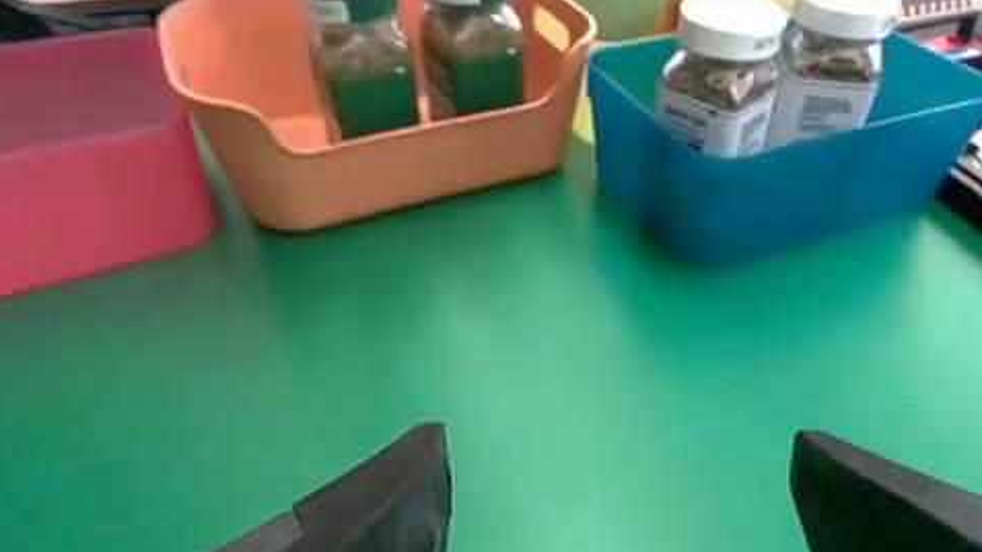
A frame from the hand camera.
Were the orange tray at (311,182) exchanged with an item placed at the very middle of the picture, in which direction, right or left, would the item be carried?

left

Suppose I mirror this picture across its vertical axis. Would the blue tray at (727,211) then appear on the left or right?

left

Splitting the photo into two halves along a vertical line through the gripper, is the green-lidded jar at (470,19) found in the left or right part?

left

